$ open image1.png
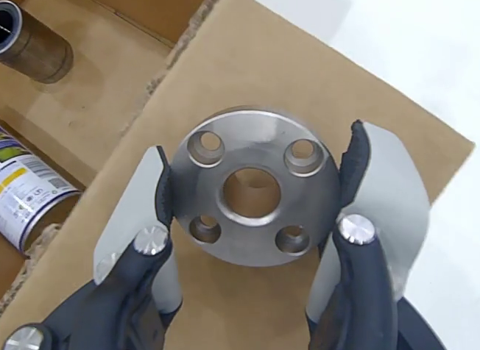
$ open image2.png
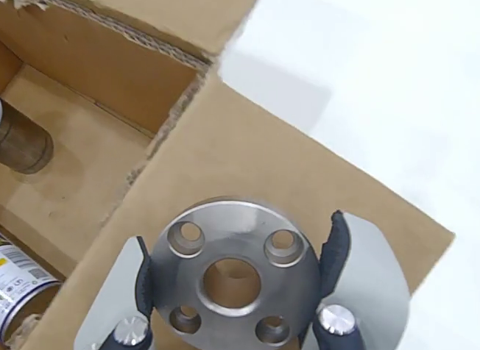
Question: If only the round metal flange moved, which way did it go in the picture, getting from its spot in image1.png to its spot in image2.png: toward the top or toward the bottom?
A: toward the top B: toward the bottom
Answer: B

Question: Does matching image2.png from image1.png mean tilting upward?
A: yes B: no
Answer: A

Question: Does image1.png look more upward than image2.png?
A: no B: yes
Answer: A

